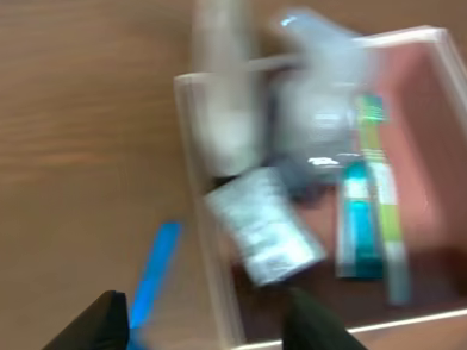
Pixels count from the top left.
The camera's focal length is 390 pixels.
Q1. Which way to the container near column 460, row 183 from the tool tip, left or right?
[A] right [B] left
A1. A

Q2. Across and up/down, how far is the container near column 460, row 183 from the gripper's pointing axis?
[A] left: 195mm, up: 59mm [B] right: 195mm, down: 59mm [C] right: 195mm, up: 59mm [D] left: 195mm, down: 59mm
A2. B

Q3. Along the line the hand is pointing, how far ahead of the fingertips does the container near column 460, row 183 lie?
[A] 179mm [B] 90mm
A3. A

